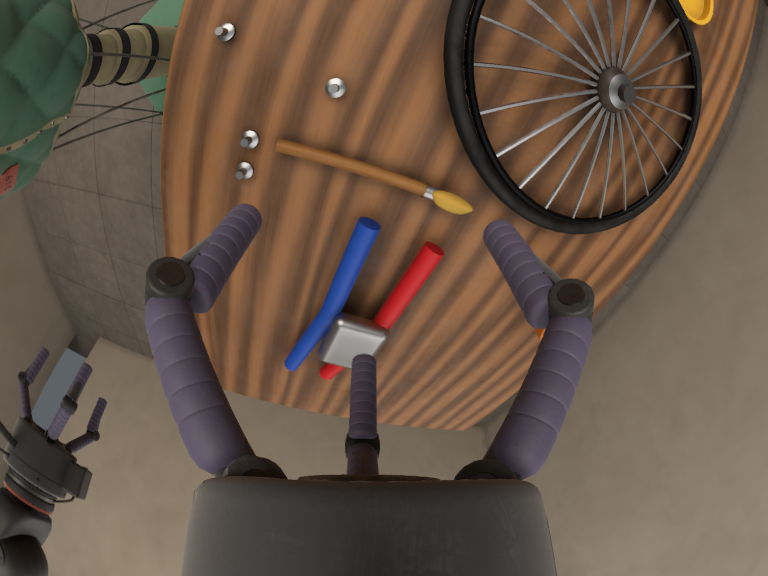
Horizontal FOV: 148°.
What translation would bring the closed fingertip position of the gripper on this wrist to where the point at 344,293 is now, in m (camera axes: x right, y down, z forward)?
(-0.048, 0.011, 0.275)

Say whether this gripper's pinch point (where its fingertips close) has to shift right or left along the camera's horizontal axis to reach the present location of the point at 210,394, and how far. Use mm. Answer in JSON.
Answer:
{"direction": "left", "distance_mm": 30}

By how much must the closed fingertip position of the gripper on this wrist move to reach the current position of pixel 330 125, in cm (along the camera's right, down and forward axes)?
(-5.2, -17.3, 15.8)

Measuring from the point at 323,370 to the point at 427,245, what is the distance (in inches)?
12.45

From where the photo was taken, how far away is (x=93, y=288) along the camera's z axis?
142.2 cm

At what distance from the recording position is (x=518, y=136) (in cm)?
29.2

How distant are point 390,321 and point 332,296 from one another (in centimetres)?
9.3

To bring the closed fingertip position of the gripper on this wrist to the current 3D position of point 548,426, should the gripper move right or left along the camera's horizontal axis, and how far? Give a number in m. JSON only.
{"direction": "right", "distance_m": 0.042}

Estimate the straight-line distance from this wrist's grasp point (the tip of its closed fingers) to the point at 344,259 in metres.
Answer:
0.251

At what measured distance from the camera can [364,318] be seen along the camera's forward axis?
44.4 centimetres

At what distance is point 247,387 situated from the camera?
63.1 cm

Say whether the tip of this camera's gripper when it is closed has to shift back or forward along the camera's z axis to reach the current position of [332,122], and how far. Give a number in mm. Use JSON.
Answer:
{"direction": "forward", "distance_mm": 156}

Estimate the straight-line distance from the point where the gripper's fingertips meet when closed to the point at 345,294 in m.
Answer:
0.282

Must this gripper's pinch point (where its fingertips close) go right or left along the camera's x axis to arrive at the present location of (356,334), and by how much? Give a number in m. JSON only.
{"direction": "left", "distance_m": 0.034}

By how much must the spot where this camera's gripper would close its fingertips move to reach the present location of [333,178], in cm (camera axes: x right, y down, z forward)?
(-5.3, -12.4, 19.9)

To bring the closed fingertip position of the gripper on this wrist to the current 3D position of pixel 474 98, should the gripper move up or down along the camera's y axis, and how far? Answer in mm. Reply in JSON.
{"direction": "up", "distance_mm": 180}

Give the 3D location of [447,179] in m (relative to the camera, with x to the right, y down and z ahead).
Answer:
(0.075, -0.128, 0.331)

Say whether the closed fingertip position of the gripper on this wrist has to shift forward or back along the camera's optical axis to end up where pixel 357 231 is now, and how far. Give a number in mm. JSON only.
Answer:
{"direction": "forward", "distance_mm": 219}

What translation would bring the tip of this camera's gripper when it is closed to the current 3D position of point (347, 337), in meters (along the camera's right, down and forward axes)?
(-0.048, 0.077, 0.305)

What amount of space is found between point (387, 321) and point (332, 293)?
9.1cm
